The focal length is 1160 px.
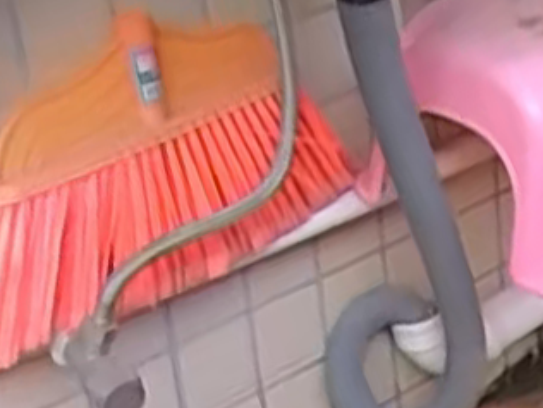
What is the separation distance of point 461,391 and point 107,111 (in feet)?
1.434

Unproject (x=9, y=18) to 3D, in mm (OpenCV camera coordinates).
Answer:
(-189, -134, 831)

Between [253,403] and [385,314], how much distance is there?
15.5cm

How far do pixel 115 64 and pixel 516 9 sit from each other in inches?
11.87

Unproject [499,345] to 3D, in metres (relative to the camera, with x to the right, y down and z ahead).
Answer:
(0.219, 0.135, 1.121)

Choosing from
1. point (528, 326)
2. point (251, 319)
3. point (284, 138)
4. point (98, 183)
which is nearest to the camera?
point (98, 183)

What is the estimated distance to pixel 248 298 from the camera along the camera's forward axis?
98.0 cm

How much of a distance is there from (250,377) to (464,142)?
287 millimetres

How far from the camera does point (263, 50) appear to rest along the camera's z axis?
963mm

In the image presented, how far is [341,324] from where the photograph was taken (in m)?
1.062

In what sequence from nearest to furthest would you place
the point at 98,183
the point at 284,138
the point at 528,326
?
the point at 98,183
the point at 284,138
the point at 528,326

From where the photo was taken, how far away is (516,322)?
111.2 cm

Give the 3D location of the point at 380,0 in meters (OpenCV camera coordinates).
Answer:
(0.073, -0.135, 0.772)

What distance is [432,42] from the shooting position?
2.917 ft

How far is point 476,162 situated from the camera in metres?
1.072

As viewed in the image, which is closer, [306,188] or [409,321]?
[306,188]

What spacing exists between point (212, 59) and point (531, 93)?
25.2cm

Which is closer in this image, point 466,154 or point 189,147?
point 189,147

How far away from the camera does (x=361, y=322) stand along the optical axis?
1.071 metres

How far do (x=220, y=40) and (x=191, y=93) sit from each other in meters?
0.072

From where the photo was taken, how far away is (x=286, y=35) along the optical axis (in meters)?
0.887

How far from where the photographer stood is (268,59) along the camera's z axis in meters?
0.969

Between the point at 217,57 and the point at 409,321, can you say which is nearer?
the point at 217,57
